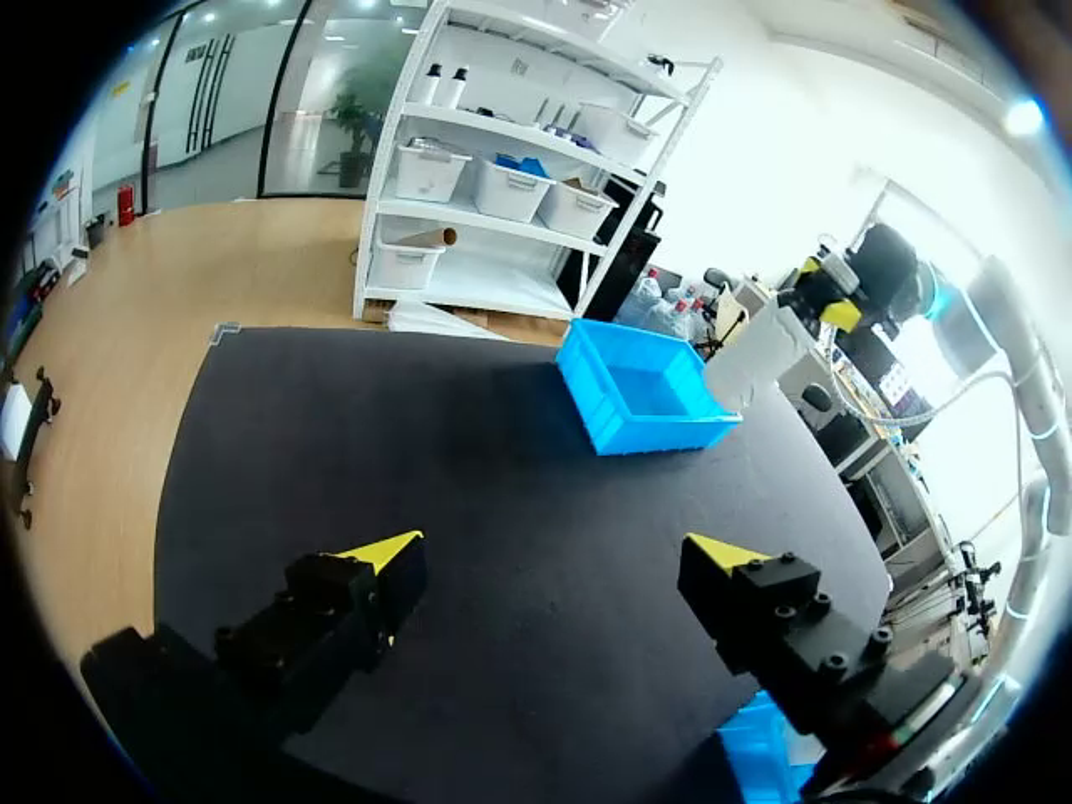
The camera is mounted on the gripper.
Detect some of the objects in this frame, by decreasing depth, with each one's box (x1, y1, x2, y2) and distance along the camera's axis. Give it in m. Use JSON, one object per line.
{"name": "clear plastic bottle", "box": [663, 285, 697, 305], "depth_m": 2.130}
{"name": "clear plastic bottle", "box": [615, 268, 662, 327], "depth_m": 1.951}
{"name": "clear plastic bottle", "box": [688, 296, 710, 343], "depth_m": 1.916}
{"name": "clear plastic bottle", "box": [642, 300, 690, 340], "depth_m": 1.827}
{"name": "white storage shelf", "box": [367, 251, 573, 320], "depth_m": 1.599}
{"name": "white plastic bin", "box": [539, 183, 618, 240], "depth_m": 1.336}
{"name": "white plastic bin", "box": [368, 236, 446, 290], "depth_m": 1.324}
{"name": "cardboard tube", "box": [394, 228, 457, 248], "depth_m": 1.297}
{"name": "white plastic bin", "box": [474, 157, 556, 223], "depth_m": 1.216}
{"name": "white storage shelf", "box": [377, 181, 606, 256], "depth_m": 1.202}
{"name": "white plastic bin", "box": [575, 104, 658, 166], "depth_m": 1.149}
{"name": "white plastic bin", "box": [395, 144, 472, 203], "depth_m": 1.070}
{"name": "white storage shelf", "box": [402, 102, 645, 184], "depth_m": 1.058}
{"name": "blue plastic bin", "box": [556, 320, 740, 456], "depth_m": 0.513}

